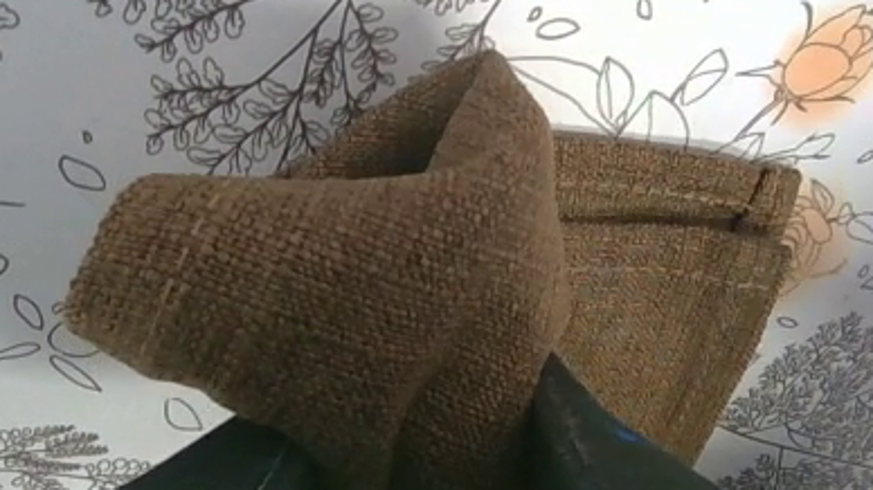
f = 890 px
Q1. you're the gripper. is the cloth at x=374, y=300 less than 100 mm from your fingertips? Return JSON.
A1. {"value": true}

